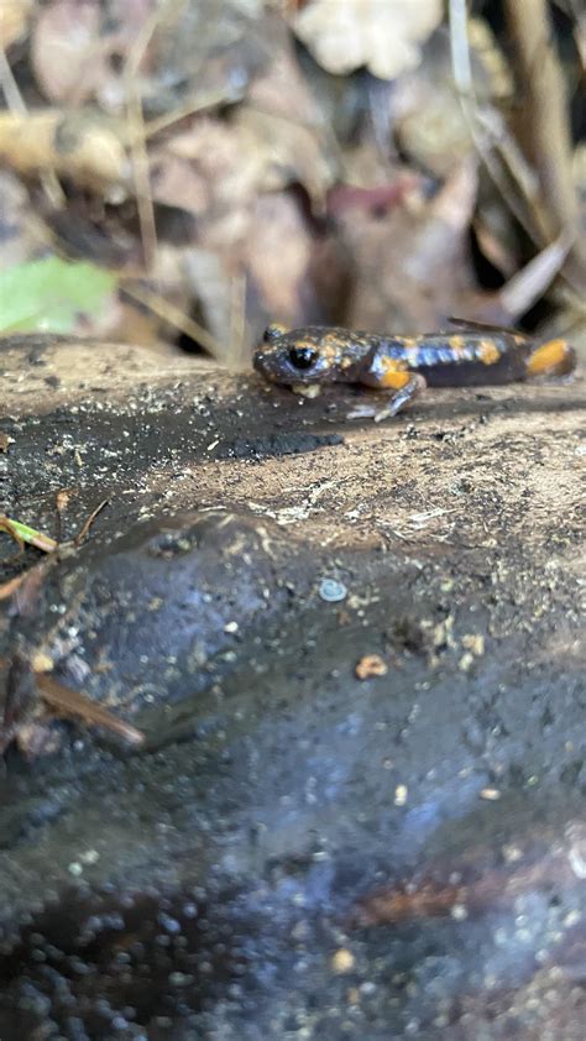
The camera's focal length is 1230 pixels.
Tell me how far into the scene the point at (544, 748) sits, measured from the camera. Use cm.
17.1
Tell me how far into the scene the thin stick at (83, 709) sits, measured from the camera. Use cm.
16.9
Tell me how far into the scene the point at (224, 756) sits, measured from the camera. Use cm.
16.9
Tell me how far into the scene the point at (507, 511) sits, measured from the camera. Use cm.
19.8
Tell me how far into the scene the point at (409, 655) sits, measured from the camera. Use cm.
17.6
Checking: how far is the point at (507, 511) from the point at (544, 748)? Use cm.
4.3
